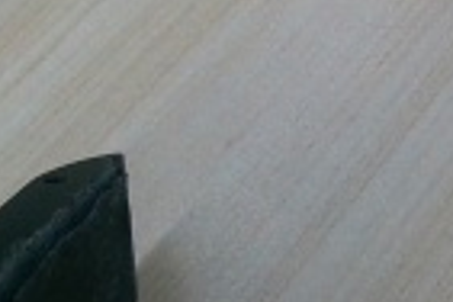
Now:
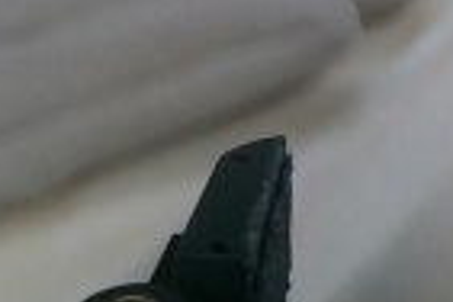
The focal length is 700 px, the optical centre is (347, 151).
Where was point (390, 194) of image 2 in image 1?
out of view
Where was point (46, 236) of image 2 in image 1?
out of view
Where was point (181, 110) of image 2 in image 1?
out of view
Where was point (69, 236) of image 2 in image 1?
out of view
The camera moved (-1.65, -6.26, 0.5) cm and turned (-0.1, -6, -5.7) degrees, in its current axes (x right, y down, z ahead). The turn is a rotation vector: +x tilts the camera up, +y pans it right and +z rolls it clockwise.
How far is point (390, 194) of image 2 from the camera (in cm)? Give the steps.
Match in image 1: out of view, so can't triangulate
Estimated depth ≈ 14.0 cm
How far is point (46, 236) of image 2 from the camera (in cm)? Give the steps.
Match in image 1: out of view, so can't triangulate
Estimated depth ≈ 13.9 cm
